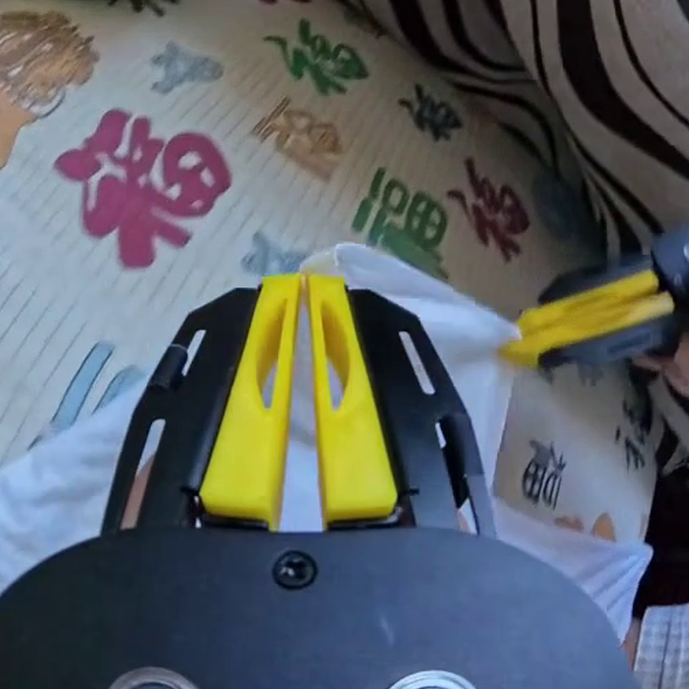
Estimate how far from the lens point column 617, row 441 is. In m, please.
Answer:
The camera is 0.479 meters from point column 617, row 441.
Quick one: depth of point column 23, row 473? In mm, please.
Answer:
About 204 millimeters from the camera.
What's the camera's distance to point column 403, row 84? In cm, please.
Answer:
Depth: 42.5 centimeters.
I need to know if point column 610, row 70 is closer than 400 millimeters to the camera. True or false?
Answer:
True
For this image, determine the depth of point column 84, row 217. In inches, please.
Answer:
I'd say 9.6 inches.
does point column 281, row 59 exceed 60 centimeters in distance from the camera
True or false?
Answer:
False
